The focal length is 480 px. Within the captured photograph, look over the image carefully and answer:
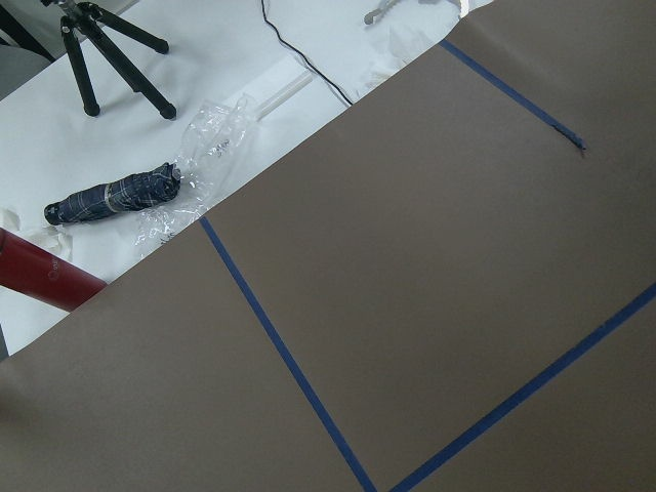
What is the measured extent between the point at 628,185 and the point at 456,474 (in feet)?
1.122

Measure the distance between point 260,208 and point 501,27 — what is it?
15.56 inches

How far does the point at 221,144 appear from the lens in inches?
30.76

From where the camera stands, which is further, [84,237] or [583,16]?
[84,237]

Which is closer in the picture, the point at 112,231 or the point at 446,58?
the point at 446,58

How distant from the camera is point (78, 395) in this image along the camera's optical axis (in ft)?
1.857

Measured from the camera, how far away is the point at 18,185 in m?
0.908

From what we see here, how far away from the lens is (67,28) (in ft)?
2.543

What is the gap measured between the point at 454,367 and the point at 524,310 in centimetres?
9.0

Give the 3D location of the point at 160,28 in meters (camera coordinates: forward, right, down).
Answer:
(0.993, -0.351, -0.461)

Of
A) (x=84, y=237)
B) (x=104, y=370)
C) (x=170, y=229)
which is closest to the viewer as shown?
(x=104, y=370)

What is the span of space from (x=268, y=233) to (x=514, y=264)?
286 mm

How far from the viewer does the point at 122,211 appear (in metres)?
0.792

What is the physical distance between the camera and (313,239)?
57.0 centimetres

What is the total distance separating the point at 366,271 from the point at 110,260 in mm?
459

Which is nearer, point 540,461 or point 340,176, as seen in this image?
point 540,461

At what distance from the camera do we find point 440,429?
44.9 centimetres

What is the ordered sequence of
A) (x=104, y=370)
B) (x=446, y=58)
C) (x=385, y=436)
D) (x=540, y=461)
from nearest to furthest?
(x=540, y=461) < (x=385, y=436) < (x=104, y=370) < (x=446, y=58)

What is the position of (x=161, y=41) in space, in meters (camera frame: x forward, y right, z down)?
(0.928, -0.325, -0.404)

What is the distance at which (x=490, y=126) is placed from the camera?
22.41 inches

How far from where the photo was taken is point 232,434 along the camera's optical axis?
0.499 m

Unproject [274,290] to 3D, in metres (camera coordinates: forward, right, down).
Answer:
(0.555, -0.063, 0.049)
